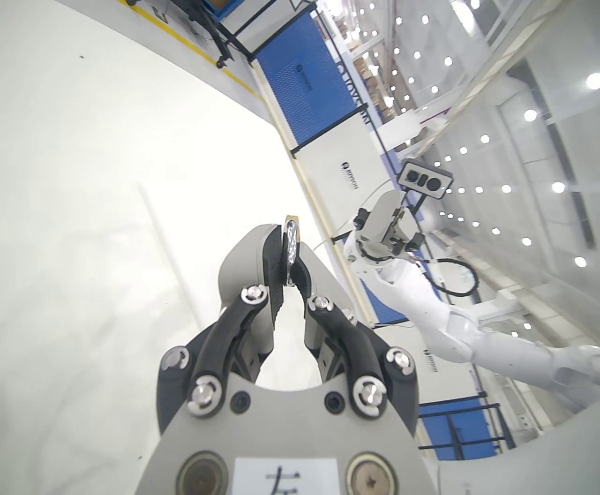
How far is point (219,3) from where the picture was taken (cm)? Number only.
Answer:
210.9
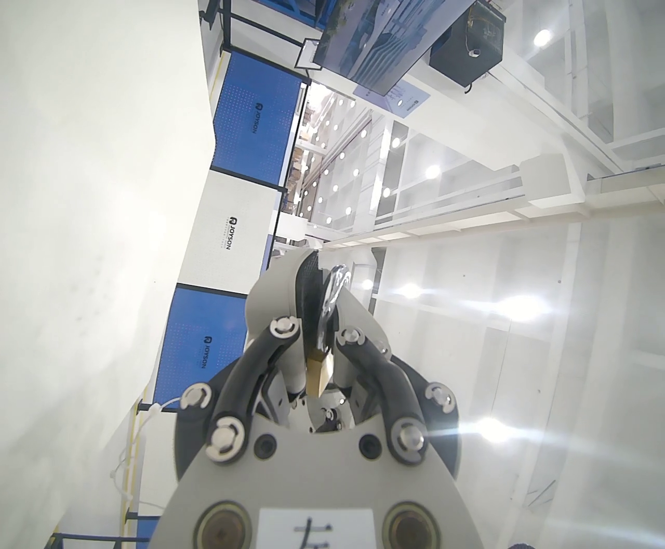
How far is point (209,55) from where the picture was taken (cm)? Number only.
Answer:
234.6
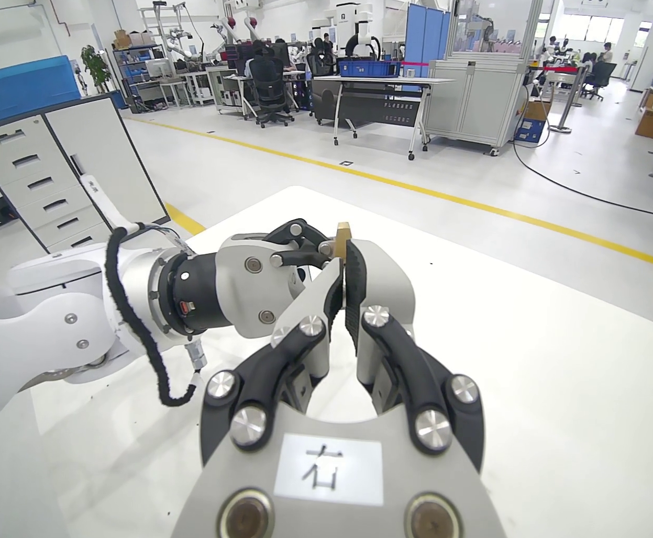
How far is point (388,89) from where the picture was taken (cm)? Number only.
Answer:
244.4
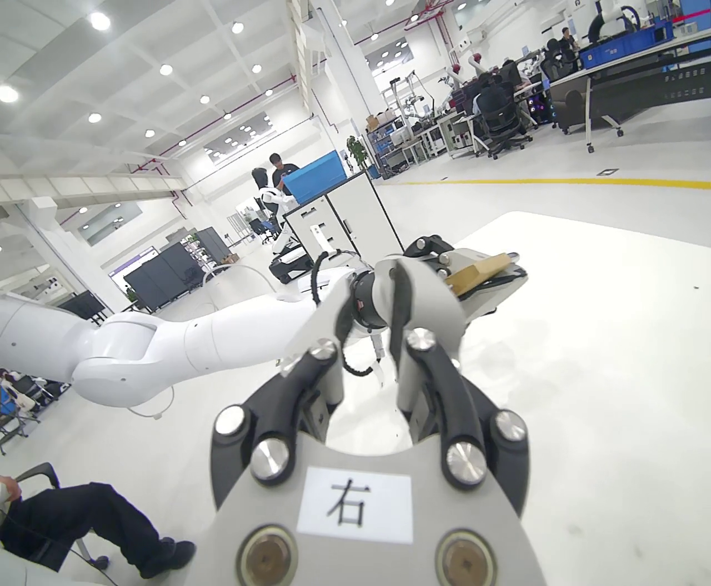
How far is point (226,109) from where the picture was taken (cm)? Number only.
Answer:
558.9
